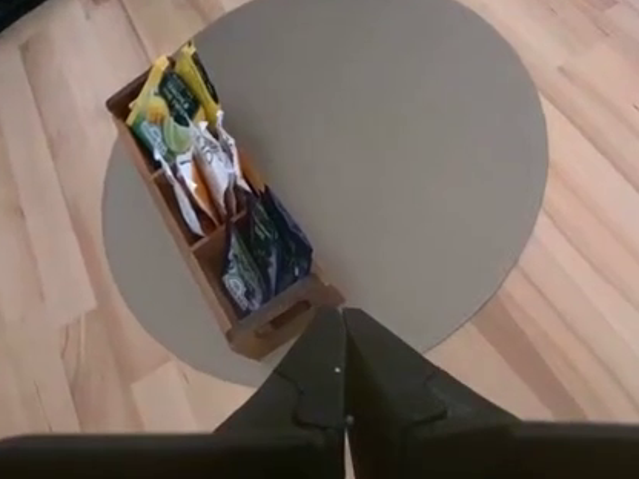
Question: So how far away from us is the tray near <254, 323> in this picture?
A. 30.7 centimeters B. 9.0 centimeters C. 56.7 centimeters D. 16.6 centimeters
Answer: A.

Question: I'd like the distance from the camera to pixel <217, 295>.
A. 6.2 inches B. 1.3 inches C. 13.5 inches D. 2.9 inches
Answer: C.

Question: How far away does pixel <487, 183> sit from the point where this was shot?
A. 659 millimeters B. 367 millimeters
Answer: B.

